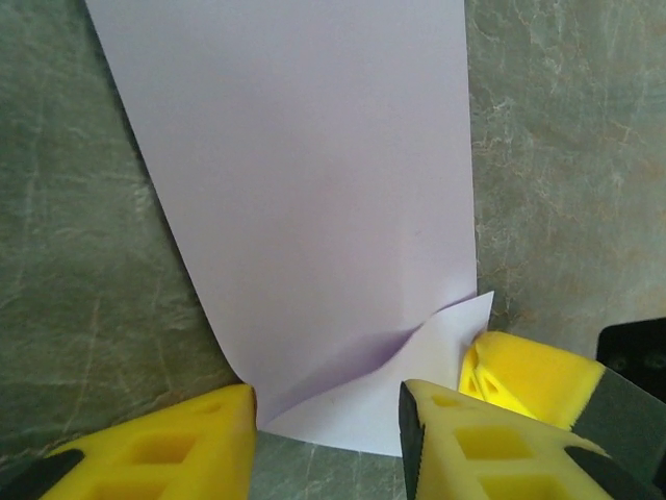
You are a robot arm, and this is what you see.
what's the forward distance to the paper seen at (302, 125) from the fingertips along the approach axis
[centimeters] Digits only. 2.6
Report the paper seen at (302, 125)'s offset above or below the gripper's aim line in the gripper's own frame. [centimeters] up 5.7
